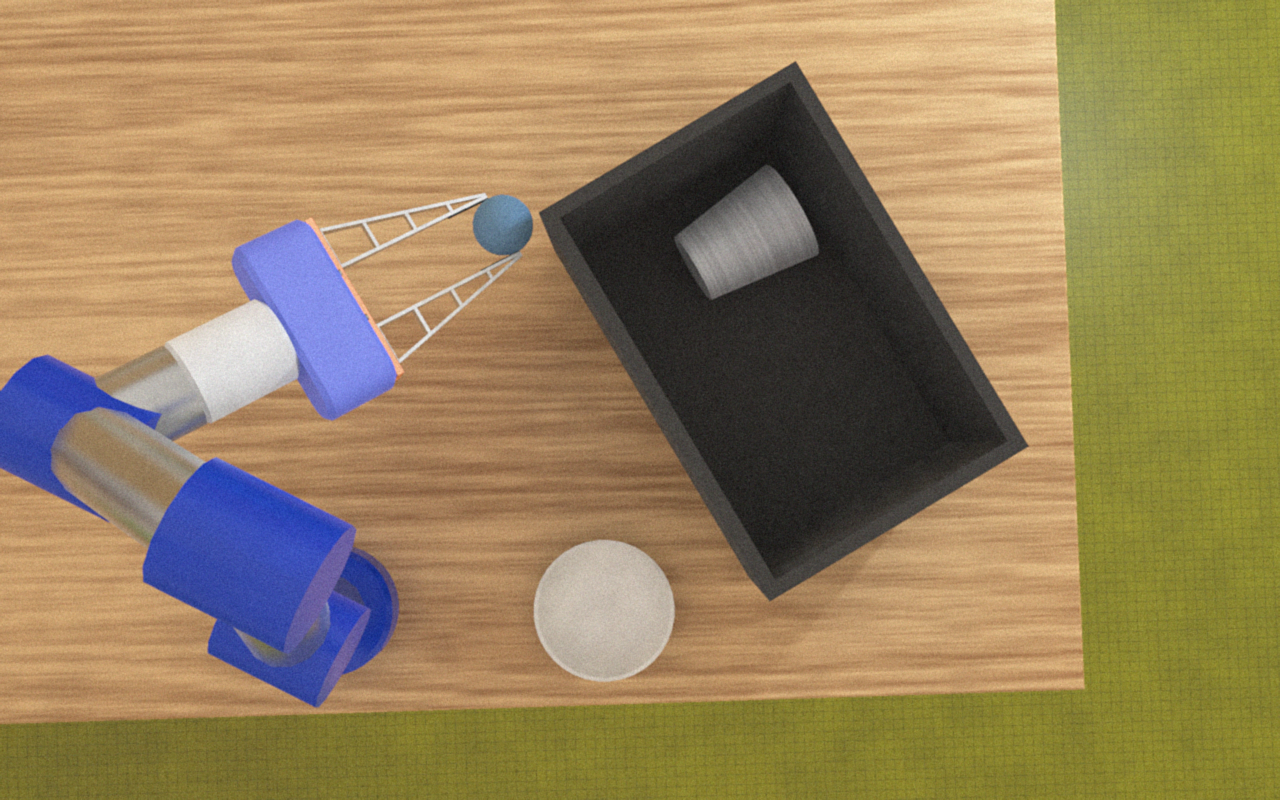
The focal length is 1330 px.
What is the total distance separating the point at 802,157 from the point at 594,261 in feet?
0.610

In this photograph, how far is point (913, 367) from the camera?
40.15 inches

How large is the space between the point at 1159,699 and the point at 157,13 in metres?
1.472

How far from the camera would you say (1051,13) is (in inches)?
41.94

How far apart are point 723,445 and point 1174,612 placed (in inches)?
39.70

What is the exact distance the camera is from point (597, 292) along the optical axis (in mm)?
886

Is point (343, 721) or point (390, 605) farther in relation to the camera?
point (343, 721)

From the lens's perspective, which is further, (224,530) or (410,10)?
(410,10)

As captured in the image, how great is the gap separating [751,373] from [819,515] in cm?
12.4

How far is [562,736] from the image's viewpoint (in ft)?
5.819

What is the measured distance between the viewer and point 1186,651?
1.779 metres

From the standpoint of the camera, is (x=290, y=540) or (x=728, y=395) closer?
(x=290, y=540)

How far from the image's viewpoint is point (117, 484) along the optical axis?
0.734 m

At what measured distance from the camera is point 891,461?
1.049m

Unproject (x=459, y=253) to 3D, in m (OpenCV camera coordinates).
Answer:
(-0.143, -0.116, 1.057)

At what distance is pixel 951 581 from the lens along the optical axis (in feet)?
3.438

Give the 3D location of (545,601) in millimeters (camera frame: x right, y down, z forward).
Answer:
(-73, 156, 1030)
